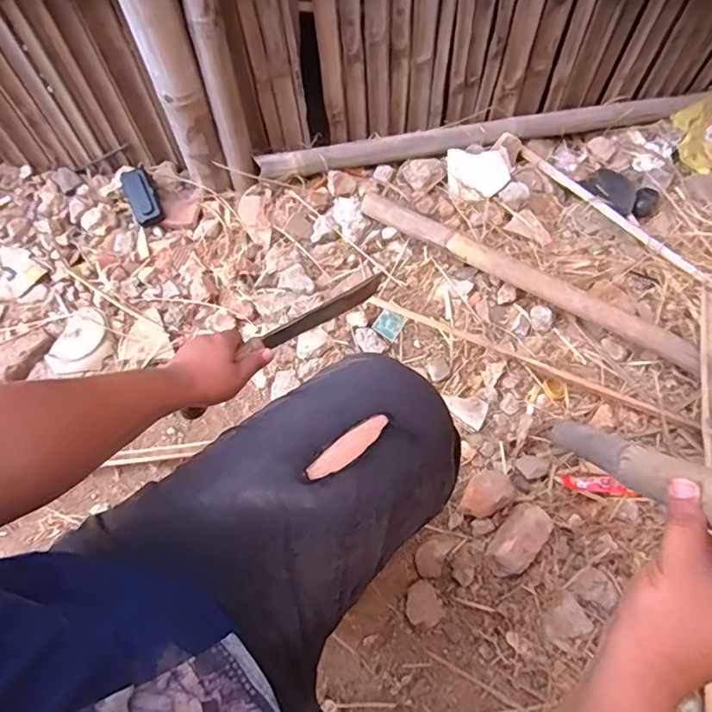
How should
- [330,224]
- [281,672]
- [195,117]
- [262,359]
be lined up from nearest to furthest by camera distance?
[281,672], [262,359], [195,117], [330,224]

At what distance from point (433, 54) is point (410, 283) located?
1.341 ft

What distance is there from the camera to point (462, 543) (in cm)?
79.8

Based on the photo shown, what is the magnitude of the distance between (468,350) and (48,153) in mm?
929

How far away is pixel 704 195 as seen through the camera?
3.451ft

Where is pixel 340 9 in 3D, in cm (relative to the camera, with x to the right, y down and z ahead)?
(-2.4, -55.5, 84.0)

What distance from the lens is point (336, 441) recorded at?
0.43 metres

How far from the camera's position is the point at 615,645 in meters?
0.33

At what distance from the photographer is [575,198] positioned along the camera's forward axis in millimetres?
1051

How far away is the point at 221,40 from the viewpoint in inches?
32.08

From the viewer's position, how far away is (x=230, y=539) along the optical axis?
413 mm

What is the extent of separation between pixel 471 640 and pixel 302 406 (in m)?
0.52

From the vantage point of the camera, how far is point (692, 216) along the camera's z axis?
3.337 feet

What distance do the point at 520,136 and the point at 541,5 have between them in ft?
0.77

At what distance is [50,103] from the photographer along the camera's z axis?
97.2 centimetres

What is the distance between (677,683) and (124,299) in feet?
3.09

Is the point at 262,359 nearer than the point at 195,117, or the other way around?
the point at 262,359

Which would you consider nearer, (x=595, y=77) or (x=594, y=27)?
(x=594, y=27)

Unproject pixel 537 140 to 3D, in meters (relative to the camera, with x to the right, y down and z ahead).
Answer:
(0.385, -0.459, 1.115)

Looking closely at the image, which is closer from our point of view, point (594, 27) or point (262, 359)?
point (262, 359)

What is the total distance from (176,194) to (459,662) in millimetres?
961

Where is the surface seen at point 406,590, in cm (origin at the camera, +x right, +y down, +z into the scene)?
(7.6, 35.2, 78.9)

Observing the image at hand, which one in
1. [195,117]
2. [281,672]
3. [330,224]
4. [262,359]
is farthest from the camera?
[330,224]
